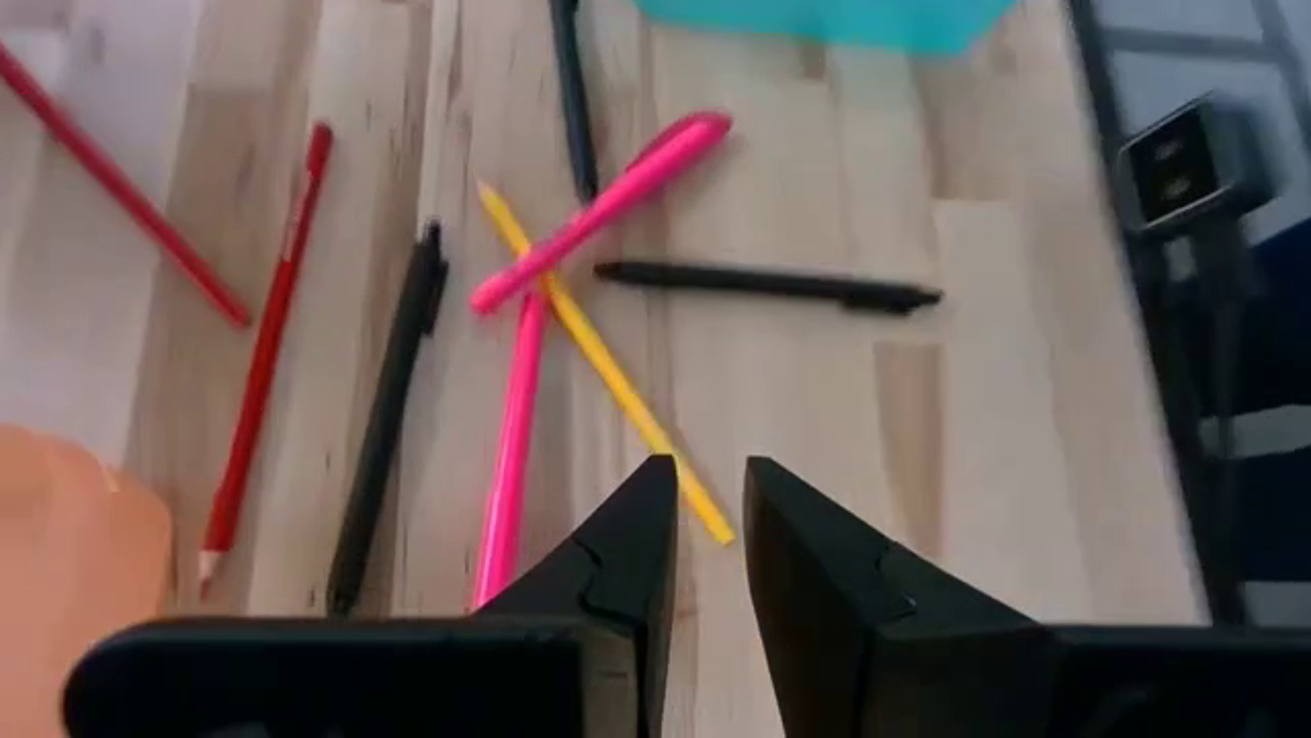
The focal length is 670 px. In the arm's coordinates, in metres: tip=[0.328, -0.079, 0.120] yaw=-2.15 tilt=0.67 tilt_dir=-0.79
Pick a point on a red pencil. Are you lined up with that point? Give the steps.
Red pencil: pixel (226, 511)
Spot straight below the gripper: (628, 539)
Offset right in the picture ≈ -0.132 m
Offset up in the picture ≈ 0.007 m
Picture right, in the arm's axes = (cos(yaw), sin(yaw)) = (cos(-2.15), sin(-2.15)) = (-0.547, -0.837)
Picture up, in the arm's axes = (-sin(yaw), cos(yaw)) = (0.837, -0.547)
Move = offset right × picture right + offset up × picture up = -0.132 × (-0.547, -0.837) + 0.007 × (0.837, -0.547) = (0.078, 0.107) m
Goal = tip + move = (0.328, -0.079) + (0.078, 0.107) = (0.406, 0.028) m
Length of the move = √(0.078² + 0.107²) = 0.132 m
Lined up (within 0.02 m)? 0.132 ≥ 0.02, so no
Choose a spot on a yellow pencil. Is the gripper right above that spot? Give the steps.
Yellow pencil: pixel (570, 316)
Spot straight below the gripper: (628, 539)
Offset right in the picture ≈ -0.023 m
Offset up in the picture ≈ 0.081 m
Picture right, in the arm's axes = (cos(yaw), sin(yaw)) = (cos(-2.15), sin(-2.15)) = (-0.547, -0.837)
Picture up, in the arm's axes = (-sin(yaw), cos(yaw)) = (0.837, -0.547)
Move = offset right × picture right + offset up × picture up = -0.023 × (-0.547, -0.837) + 0.081 × (0.837, -0.547) = (0.080, -0.025) m
Goal = tip + move = (0.328, -0.079) + (0.080, -0.025) = (0.408, -0.104) m
Length of the move = √(0.080² + (-0.025)²) = 0.084 m
Lined up (within 0.02 m)? 0.084 ≥ 0.02, so no
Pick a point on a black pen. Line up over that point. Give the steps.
Black pen: pixel (425, 275)
Spot straight below the gripper: (628, 539)
Offset right in the picture ≈ -0.078 m
Offset up in the picture ≈ 0.094 m
Picture right, in the arm's axes = (cos(yaw), sin(yaw)) = (cos(-2.15), sin(-2.15)) = (-0.547, -0.837)
Picture up, in the arm's axes = (-sin(yaw), cos(yaw)) = (0.837, -0.547)
Move = offset right × picture right + offset up × picture up = -0.078 × (-0.547, -0.837) + 0.094 × (0.837, -0.547) = (0.121, 0.014) m
Goal = tip + move = (0.328, -0.079) + (0.121, 0.014) = (0.449, -0.065) m
Length of the move = √(0.121² + 0.014²) = 0.122 m
Lined up to begin with (within 0.02 m)? 0.122 ≥ 0.02, so no
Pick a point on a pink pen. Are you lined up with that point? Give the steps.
Pink pen: pixel (699, 132)
Spot straight below the gripper: (628, 539)
Offset right in the picture ≈ 0.026 m
Offset up in the picture ≈ 0.161 m
Picture right, in the arm's axes = (cos(yaw), sin(yaw)) = (cos(-2.15), sin(-2.15)) = (-0.547, -0.837)
Picture up, in the arm's axes = (-sin(yaw), cos(yaw)) = (0.837, -0.547)
Move = offset right × picture right + offset up × picture up = 0.026 × (-0.547, -0.837) + 0.161 × (0.837, -0.547) = (0.121, -0.110) m
Goal = tip + move = (0.328, -0.079) + (0.121, -0.110) = (0.449, -0.189) m
Length of the move = √(0.121² + (-0.110)²) = 0.164 m
Lined up (within 0.02 m)? 0.164 ≥ 0.02, so no
